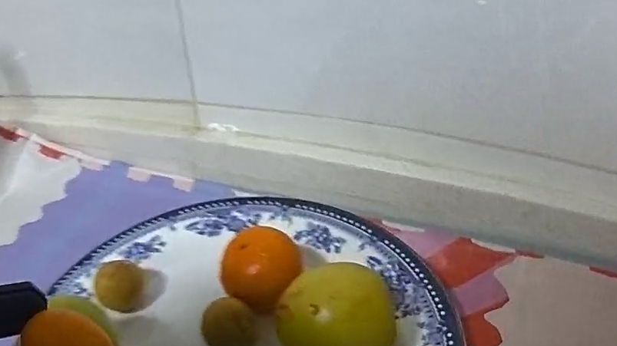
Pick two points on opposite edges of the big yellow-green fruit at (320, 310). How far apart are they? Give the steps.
Real size ≈ 4.7 cm
Opposite edges: (276, 306), (396, 319)
Size in the image = √((396 - 276)² + (319 - 306)²) = 121 px
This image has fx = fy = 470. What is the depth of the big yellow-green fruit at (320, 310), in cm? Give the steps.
Depth = focal length × real size / size in the image = 470 × 4.7 / 121 = 18.3 cm
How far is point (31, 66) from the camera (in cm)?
33.9
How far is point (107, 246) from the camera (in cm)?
26.2
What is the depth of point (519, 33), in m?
0.19
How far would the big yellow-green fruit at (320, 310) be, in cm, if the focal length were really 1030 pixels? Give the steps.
Depth = focal length × real size / size in the image = 1030 × 4.7 / 121 = 40.0 cm
